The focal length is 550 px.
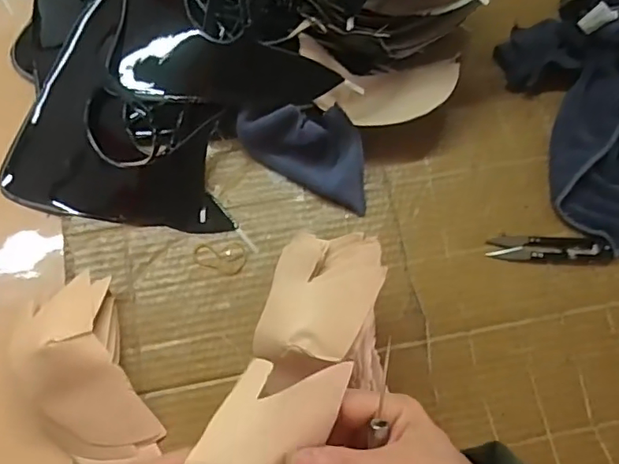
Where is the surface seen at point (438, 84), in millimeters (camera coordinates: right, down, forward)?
(115, -131, 511)

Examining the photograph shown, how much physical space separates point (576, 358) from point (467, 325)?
90mm

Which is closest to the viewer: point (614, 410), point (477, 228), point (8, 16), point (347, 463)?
point (347, 463)

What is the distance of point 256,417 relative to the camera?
0.912 feet

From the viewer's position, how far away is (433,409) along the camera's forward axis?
17.13 inches

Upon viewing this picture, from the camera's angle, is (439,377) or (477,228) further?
(477,228)

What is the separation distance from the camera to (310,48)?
1.727ft

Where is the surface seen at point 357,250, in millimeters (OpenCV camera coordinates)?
(35, 15, 405)

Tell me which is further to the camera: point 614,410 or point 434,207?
point 434,207

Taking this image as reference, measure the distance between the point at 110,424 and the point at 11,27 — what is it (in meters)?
0.424

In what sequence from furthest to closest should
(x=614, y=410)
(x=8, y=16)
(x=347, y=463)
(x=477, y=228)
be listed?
(x=8, y=16) > (x=477, y=228) > (x=614, y=410) > (x=347, y=463)

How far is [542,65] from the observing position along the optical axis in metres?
0.543

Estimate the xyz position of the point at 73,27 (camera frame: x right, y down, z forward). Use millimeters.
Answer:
(-215, -184, 518)

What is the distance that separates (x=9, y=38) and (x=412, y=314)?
490 mm

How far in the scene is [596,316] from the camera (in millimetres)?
468

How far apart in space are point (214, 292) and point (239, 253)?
41mm

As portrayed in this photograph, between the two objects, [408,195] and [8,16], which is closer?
[408,195]

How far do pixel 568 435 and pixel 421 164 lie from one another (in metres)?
0.262

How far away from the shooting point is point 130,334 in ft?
1.480

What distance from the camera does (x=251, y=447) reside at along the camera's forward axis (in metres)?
0.271

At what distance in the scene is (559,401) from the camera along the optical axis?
43.8cm

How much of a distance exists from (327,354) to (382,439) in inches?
3.19

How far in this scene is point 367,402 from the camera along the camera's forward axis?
294mm
